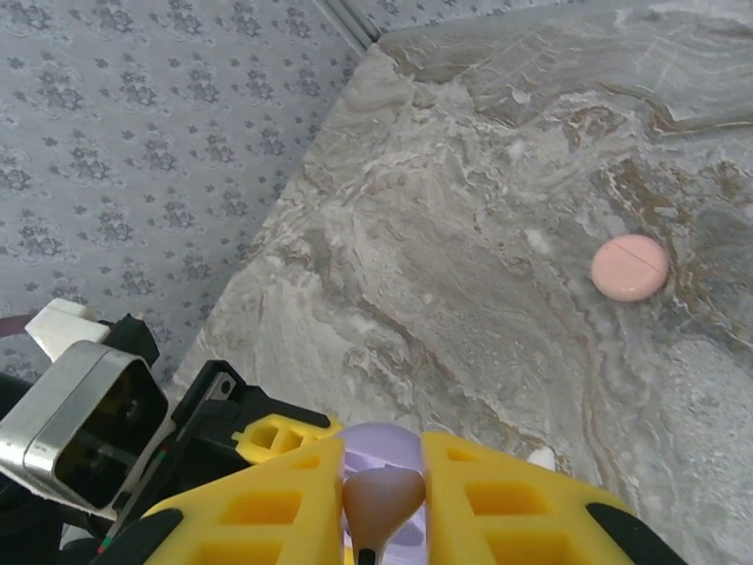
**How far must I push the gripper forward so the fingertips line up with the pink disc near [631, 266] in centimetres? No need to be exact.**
Roughly 22 centimetres.

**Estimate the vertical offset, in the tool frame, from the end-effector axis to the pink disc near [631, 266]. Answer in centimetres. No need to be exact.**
It's 5 centimetres down in the gripper's frame.

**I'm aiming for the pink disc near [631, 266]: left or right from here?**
It's right for the pink disc near [631, 266].

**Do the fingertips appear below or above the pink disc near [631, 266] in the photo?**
In the photo, the fingertips are below the pink disc near [631, 266].

